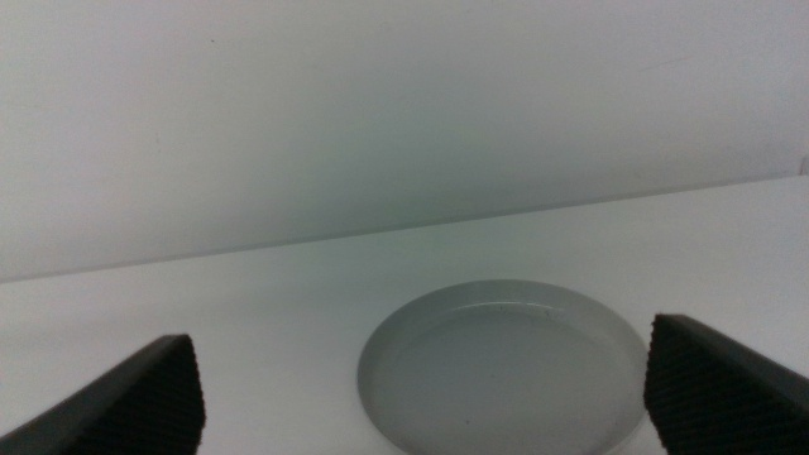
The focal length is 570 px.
Am I to the right of the grey bowl at <498, 367>, meaning I should slide left? No.
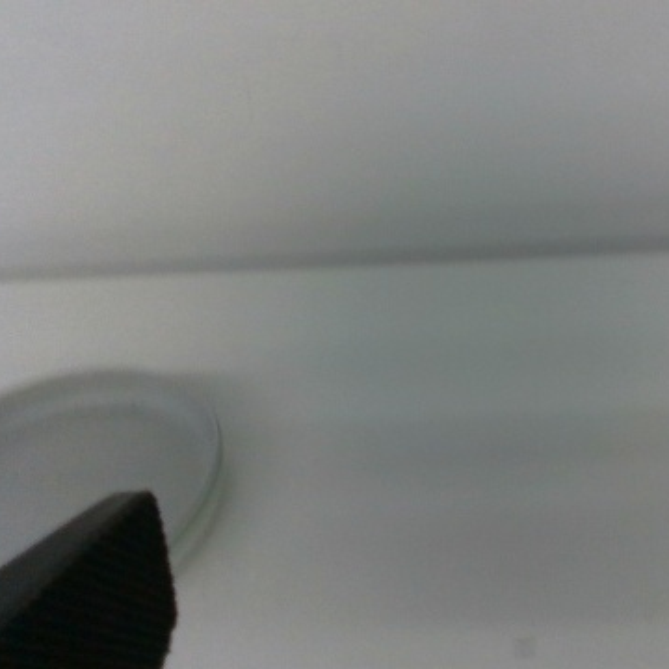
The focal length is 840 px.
Am I to the right of the grey bowl at <45, 467>, meaning I should slide left? Yes.
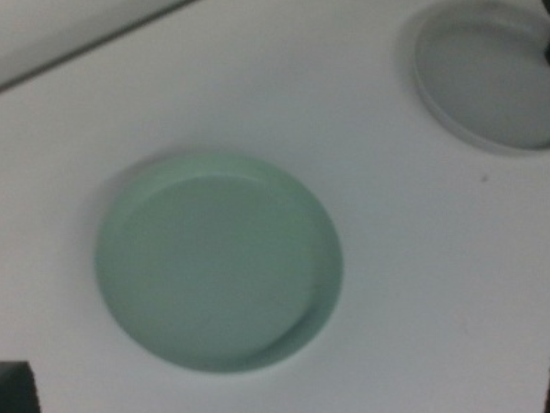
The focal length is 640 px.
Am I to the right of the mint green bowl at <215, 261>, meaning I should slide left? Yes.
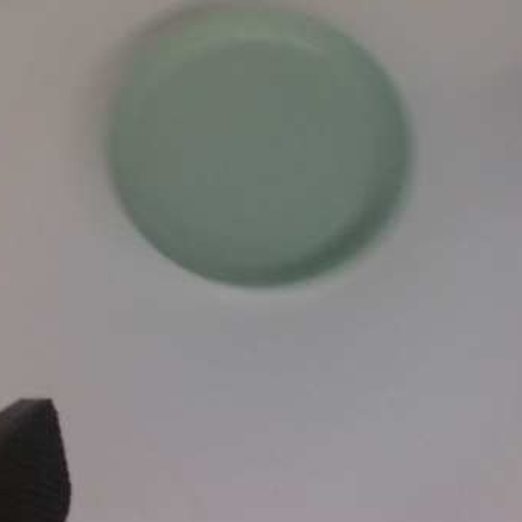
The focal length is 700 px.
Am I to the right of the green bowl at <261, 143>, meaning I should slide left? Yes.
